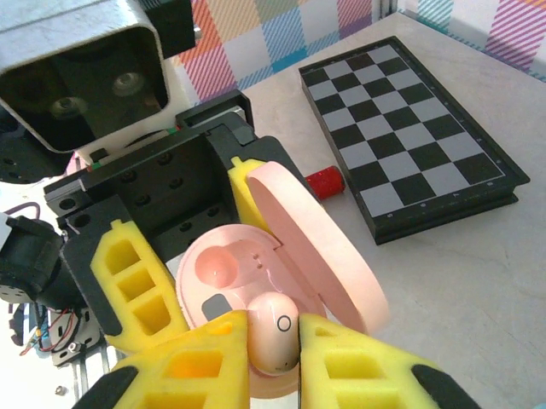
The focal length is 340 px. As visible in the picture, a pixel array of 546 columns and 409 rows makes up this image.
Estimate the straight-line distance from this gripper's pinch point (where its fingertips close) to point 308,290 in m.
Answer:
0.022

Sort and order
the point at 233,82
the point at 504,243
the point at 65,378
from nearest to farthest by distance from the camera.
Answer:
the point at 504,243 → the point at 65,378 → the point at 233,82

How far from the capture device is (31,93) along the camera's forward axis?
0.081m

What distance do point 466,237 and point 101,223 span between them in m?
0.406

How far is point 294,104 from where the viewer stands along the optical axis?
0.612 meters

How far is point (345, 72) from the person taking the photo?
22.15 inches

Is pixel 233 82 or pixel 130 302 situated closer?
pixel 130 302

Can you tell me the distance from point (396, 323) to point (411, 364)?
333 millimetres

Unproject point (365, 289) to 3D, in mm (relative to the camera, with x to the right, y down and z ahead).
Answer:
(22, 19, 77)

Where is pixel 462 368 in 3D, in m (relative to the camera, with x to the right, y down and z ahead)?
(0.189, 0.159, 0.324)

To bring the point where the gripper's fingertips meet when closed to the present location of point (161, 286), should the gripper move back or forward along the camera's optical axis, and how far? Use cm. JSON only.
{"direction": "forward", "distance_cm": 1.9}

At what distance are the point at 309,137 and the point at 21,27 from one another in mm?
501

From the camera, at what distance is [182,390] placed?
5.7 cm

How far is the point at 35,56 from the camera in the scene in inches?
2.90

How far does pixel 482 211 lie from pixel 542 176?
94 mm

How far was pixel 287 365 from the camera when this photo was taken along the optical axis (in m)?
0.085

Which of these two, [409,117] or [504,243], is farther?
[409,117]

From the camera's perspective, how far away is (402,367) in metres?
0.063

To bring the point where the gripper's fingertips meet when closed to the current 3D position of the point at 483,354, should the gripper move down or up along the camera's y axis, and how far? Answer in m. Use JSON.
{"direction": "down", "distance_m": 0.111}

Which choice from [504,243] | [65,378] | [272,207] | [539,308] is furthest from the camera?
[65,378]

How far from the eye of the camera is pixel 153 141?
0.143 m

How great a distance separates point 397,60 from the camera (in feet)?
1.804

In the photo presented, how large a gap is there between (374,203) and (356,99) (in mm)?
199

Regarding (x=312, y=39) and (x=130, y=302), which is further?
(x=312, y=39)

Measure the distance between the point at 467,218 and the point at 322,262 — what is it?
1.316 ft

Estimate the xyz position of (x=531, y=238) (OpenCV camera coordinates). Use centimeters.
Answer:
(29.8, 3.7, 37.8)

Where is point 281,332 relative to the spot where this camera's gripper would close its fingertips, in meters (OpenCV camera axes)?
(0.002, -0.003, -0.010)
